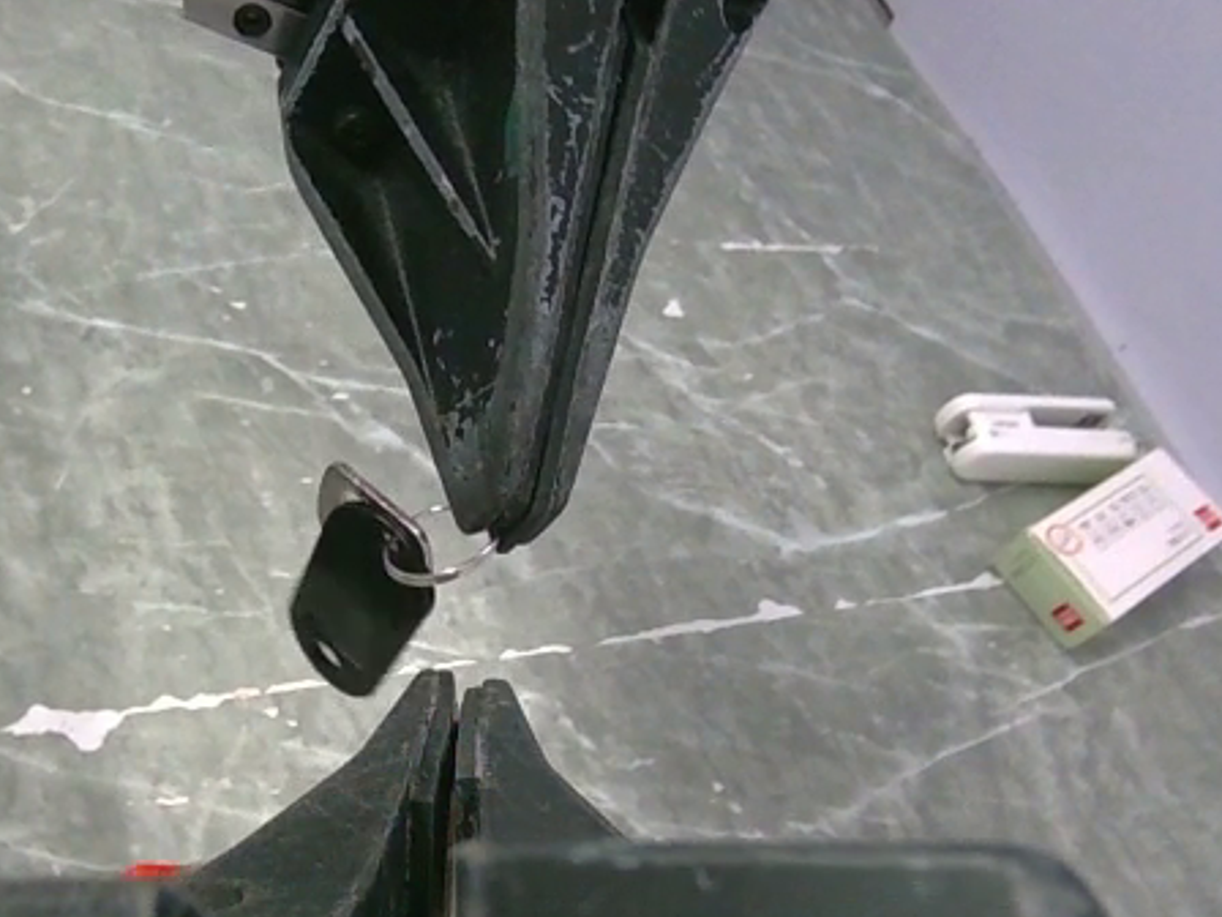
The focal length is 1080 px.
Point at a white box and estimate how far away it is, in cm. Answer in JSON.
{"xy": [1106, 549], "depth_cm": 49.7}
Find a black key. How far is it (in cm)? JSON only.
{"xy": [355, 615], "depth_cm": 17.3}
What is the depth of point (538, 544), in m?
0.467
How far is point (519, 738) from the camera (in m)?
0.116
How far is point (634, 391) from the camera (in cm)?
52.5
